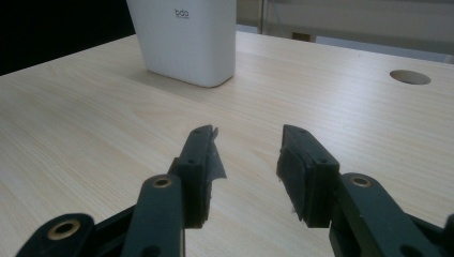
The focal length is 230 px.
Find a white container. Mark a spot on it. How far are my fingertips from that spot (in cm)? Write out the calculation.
Where the fingertips would meet: pixel (244, 142), depth: about 11.2 cm
White container: pixel (184, 28), depth: about 27.6 cm
Ahead = object depth - fingertip depth = 27.6 - 11.2 = 16.4 cm
Right of the fingertips: about -5.9 cm
Down from the fingertips: about -12.6 cm
Total distance = sqrt(ahead^2 + right^2 + down^2) = sqrt(16.4^2 + (-5.9)^2 + (-12.6)^2) = 21.5 cm
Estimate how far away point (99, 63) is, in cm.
40.6
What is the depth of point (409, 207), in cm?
16.7
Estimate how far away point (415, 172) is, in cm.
19.1
